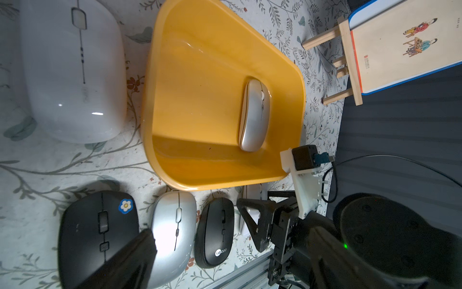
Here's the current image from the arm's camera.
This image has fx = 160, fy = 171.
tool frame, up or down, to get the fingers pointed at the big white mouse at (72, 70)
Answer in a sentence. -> For pointing at the big white mouse at (72, 70), the required vertical shift in the tool frame is up.
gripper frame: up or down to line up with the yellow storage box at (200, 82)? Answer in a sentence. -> For pointing at the yellow storage box at (200, 82), the required vertical shift in the gripper frame is up.
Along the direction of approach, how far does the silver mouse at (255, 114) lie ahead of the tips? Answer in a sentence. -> The along-axis distance from the fingertips to the silver mouse at (255, 114) works out to 7.1 inches.
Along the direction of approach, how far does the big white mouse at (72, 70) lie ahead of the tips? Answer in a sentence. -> The along-axis distance from the fingertips to the big white mouse at (72, 70) works out to 2.4 inches.
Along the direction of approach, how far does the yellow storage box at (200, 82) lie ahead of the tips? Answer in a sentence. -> The along-axis distance from the fingertips to the yellow storage box at (200, 82) works out to 6.1 inches.
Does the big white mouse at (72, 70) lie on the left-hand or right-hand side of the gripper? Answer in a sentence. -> The big white mouse at (72, 70) is positioned to the gripper's left.
